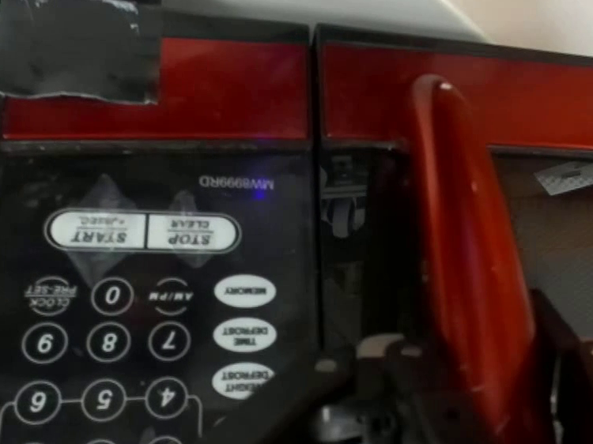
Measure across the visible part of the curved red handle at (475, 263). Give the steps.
Real size ≈ 2.4 cm
Edge pixels: (424, 276), (517, 254)
Size in the image = sqrt((517 - 424)^2 + (276 - 254)^2) = 96 px
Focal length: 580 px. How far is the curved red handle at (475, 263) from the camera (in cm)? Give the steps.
Distance = focal length * real size / size in the image = 580 * 2.4 / 96 = 14.5 cm
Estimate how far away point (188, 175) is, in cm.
19.4
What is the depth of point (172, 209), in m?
0.19
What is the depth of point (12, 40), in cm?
20.8
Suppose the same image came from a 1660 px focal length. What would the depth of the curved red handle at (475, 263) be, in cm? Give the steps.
Distance = focal length * real size / size in the image = 1660 * 2.4 / 96 = 41.5 cm
